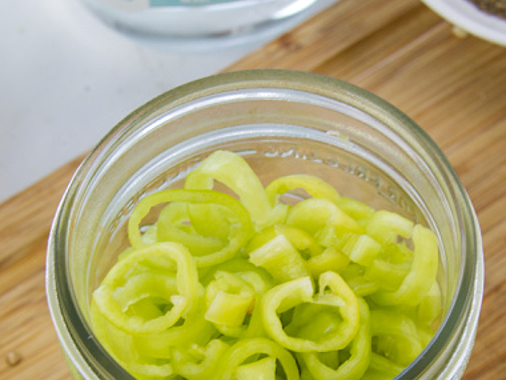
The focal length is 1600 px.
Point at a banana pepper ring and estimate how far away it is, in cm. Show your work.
Pixel: (196, 220)
Opposite edges: (132, 212), (252, 232)
Size in the image = √((252 - 132)² + (232 - 212)²) = 122 px
Actual size ≈ 2.5 cm
Depth = focal length × actual size / size in the image = 1600 × 2.5 / 122 = 32.8 cm
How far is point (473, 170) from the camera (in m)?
0.439
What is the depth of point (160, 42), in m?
0.471
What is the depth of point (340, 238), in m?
0.334
